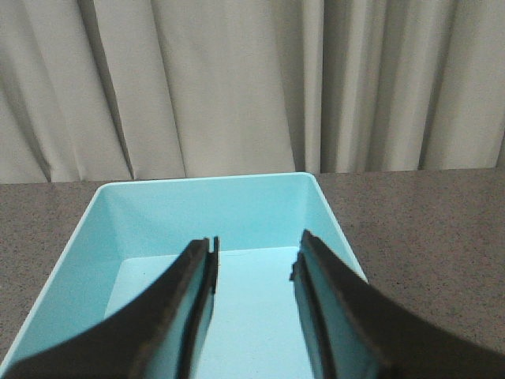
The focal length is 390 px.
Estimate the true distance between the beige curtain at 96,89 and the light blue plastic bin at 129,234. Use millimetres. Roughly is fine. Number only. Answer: 250
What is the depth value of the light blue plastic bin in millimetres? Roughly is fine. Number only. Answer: 456
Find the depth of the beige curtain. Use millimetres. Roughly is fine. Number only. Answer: 583
